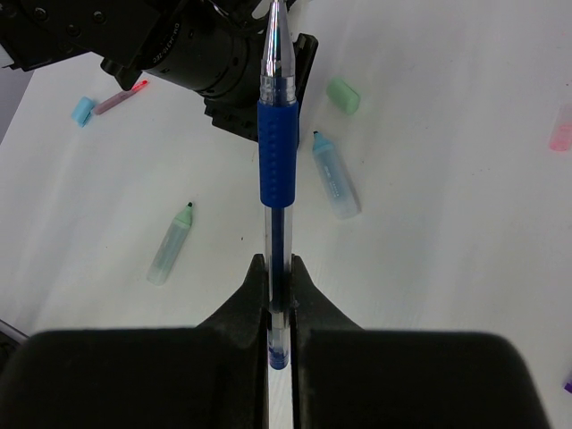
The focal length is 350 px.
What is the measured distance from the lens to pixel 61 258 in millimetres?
484

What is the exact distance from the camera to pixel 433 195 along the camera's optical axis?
0.322 m

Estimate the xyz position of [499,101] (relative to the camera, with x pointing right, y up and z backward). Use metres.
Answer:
(0.200, 0.106, -0.322)

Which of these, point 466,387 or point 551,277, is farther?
point 551,277

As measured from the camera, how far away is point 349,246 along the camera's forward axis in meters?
0.338

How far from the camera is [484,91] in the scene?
1.079 feet

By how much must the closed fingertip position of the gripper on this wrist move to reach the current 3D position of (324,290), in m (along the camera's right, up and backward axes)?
(0.041, -0.052, -0.187)

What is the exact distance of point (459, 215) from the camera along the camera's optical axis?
30.9 cm

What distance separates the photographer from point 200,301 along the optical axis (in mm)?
383

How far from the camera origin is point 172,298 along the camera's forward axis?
1.306 feet

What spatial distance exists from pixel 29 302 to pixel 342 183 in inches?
18.26

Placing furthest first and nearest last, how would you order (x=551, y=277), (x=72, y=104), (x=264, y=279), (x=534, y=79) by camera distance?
(x=72, y=104), (x=534, y=79), (x=551, y=277), (x=264, y=279)

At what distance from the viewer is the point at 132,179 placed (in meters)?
0.472

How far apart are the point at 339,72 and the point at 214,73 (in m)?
0.204

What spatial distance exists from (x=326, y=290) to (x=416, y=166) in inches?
5.76

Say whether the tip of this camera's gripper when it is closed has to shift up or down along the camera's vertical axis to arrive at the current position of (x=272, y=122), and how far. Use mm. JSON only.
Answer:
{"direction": "up", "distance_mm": 43}

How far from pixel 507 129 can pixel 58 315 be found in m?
0.563

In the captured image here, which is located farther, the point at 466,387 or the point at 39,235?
the point at 39,235

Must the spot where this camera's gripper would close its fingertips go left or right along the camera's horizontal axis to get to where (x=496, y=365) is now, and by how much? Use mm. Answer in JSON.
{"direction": "right", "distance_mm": 22}

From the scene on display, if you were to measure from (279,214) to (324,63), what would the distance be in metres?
0.354

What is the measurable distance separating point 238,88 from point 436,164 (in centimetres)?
19.6

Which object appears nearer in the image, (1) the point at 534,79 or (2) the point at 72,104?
(1) the point at 534,79

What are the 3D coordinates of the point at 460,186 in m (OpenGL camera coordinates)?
(0.160, 0.026, -0.315)

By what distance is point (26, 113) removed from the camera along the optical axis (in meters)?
0.613

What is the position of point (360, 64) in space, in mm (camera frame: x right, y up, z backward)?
(85, 168, -387)

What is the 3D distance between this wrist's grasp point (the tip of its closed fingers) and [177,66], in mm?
144

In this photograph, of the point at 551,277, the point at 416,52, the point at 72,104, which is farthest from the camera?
the point at 72,104
